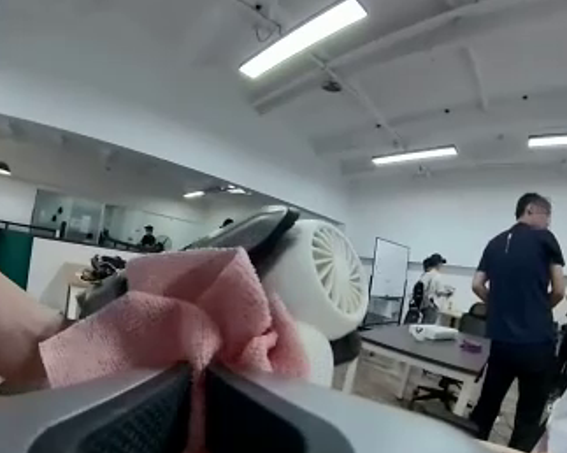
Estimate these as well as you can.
<question>Give me the depth of the spot at (404, 21). (in metres) Round it.</question>
<answer>2.4 m</answer>
<question>The spot at (188, 48) is how far from the camera, in metres? Round it.</question>
<answer>2.8 m</answer>
<question>What's the depth of the spot at (290, 21) in this frame, in metres? Round it.</question>
<answer>2.5 m</answer>
<question>How far does the spot at (434, 192) lie from the point of view of this shot, in metres? Round it.</question>
<answer>4.7 m</answer>
<question>Work out how far the spot at (211, 60) is from the camera's viewpoint. (in metres) Round it.</question>
<answer>3.1 m</answer>
<question>If you stretched a string from the spot at (434, 192) straight to the spot at (188, 48), how long would it be, in metres? Round it.</question>
<answer>4.5 m</answer>
<question>In terms of distance from the camera, does the spot at (390, 93) exceed the spot at (129, 192)?</question>
<answer>nope</answer>
